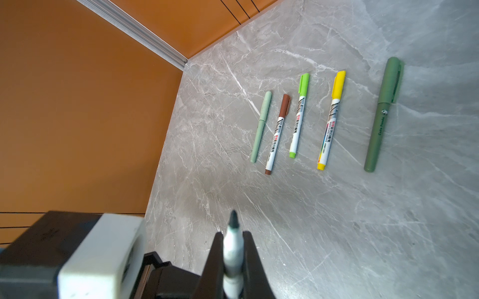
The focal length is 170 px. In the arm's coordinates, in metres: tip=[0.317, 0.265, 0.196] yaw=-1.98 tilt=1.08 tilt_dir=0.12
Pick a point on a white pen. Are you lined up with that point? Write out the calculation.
White pen: at (232, 249)
Going straight down, the gripper lands at: (331, 231)
Offset right in the picture ≈ 0.013 m (measured parallel to the ground, though from here the point appears left of the landing spot)
Offset up in the picture ≈ -0.002 m
Picture right, in the arm's axes = (cos(yaw), sin(yaw)) = (cos(-1.98), sin(-1.98)) = (-0.398, -0.917)
Picture up, in the arm's axes = (-sin(yaw), cos(yaw)) = (0.917, -0.398)
Move = offset right × picture right + offset up × picture up = 0.013 × (-0.398, -0.917) + (-0.002) × (0.917, -0.398) = (-0.007, -0.011) m
New position = tip + move = (0.317, 0.265) + (-0.007, -0.011) = (0.310, 0.254) m
Length of the move = √((-0.007)² + (-0.011)²) = 0.013 m
Lined up (within 0.02 m)? 0.013 < 0.02, so yes
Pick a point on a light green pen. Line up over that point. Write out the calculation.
Light green pen: at (298, 116)
Going straight down, the gripper lands at: (331, 231)
Offset right in the picture ≈ -0.015 m
Offset up in the picture ≈ 0.162 m
Picture right, in the arm's axes = (cos(yaw), sin(yaw)) = (cos(-1.98), sin(-1.98)) = (-0.398, -0.917)
Picture up, in the arm's axes = (-sin(yaw), cos(yaw)) = (0.917, -0.398)
Move = offset right × picture right + offset up × picture up = -0.015 × (-0.398, -0.917) + 0.162 × (0.917, -0.398) = (0.155, -0.051) m
New position = tip + move = (0.317, 0.265) + (0.155, -0.051) = (0.472, 0.214) m
Length of the move = √(0.155² + (-0.051)²) = 0.163 m
Lined up before moving (within 0.02 m)? 0.163 ≥ 0.02, so no
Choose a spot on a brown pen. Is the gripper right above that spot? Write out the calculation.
Brown pen: at (277, 135)
Going straight down, the gripper lands at: (331, 231)
Offset right in the picture ≈ -0.057 m
Offset up in the picture ≈ 0.144 m
Picture right, in the arm's axes = (cos(yaw), sin(yaw)) = (cos(-1.98), sin(-1.98)) = (-0.398, -0.917)
Picture up, in the arm's axes = (-sin(yaw), cos(yaw)) = (0.917, -0.398)
Move = offset right × picture right + offset up × picture up = -0.057 × (-0.398, -0.917) + 0.144 × (0.917, -0.398) = (0.155, -0.005) m
New position = tip + move = (0.317, 0.265) + (0.155, -0.005) = (0.472, 0.260) m
Length of the move = √(0.155² + (-0.005)²) = 0.155 m
Lined up (within 0.02 m)? 0.155 ≥ 0.02, so no
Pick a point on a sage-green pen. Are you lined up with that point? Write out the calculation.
Sage-green pen: at (261, 126)
Going straight down, the gripper lands at: (331, 231)
Offset right in the picture ≈ -0.091 m
Offset up in the picture ≈ 0.174 m
Picture right, in the arm's axes = (cos(yaw), sin(yaw)) = (cos(-1.98), sin(-1.98)) = (-0.398, -0.917)
Picture up, in the arm's axes = (-sin(yaw), cos(yaw)) = (0.917, -0.398)
Move = offset right × picture right + offset up × picture up = -0.091 × (-0.398, -0.917) + 0.174 × (0.917, -0.398) = (0.196, 0.014) m
New position = tip + move = (0.317, 0.265) + (0.196, 0.014) = (0.513, 0.279) m
Length of the move = √(0.196² + 0.014²) = 0.196 m
Lined up (within 0.02 m)? 0.196 ≥ 0.02, so no
